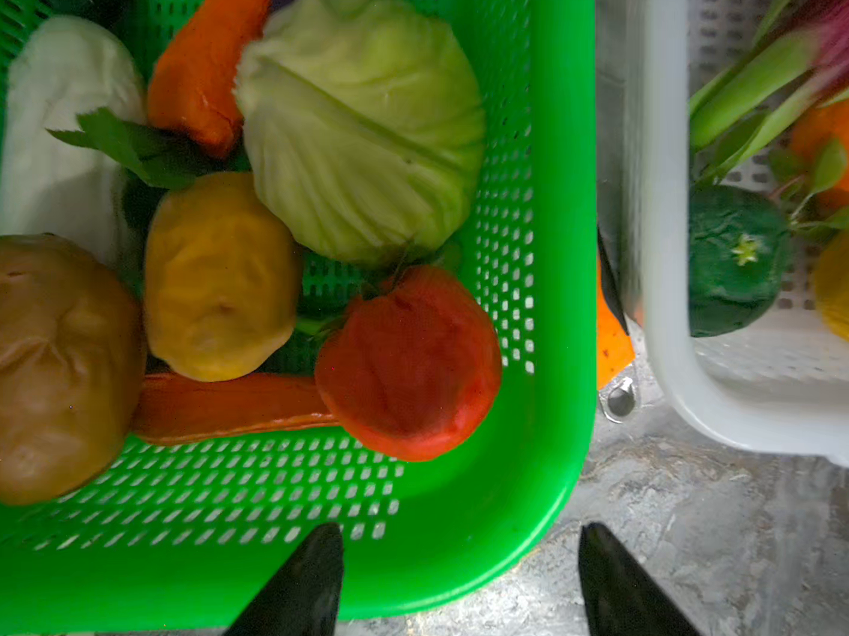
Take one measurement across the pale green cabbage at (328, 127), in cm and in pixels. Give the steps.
Real size ≈ 8.4 cm
Edges: (246, 147), (478, 91)
Size in the image = √((478 − 246)² + (147 − 91)²) = 239 px
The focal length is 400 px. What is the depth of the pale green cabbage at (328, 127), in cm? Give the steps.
Depth = focal length × real size / size in the image = 400 × 8.4 / 239 = 14.1 cm
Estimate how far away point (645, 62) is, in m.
0.122
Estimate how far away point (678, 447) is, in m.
0.228
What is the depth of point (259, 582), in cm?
12.3
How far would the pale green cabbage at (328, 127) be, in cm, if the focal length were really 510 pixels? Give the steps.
Depth = focal length × real size / size in the image = 510 × 8.4 / 239 = 17.9 cm
